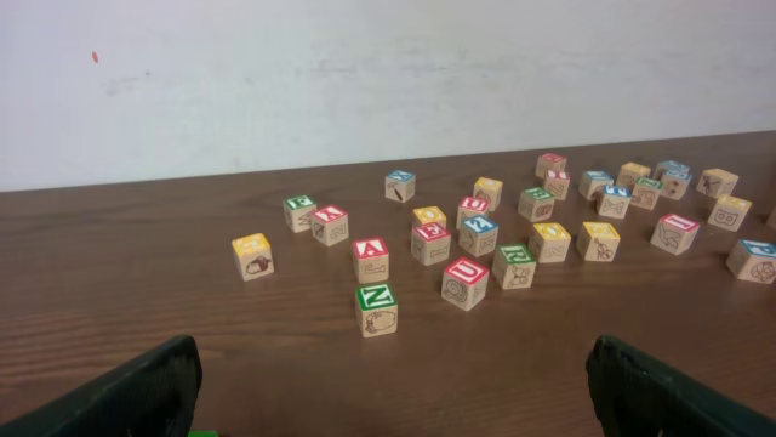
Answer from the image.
Looking down the gripper's axis, the fingertips are behind the green-printed cube @ column 376, row 298 by 7.2 inches.
Centering the tool tip on the green-printed cube @ column 376, row 298 calls for a sideways translation of 0.4 inches left.
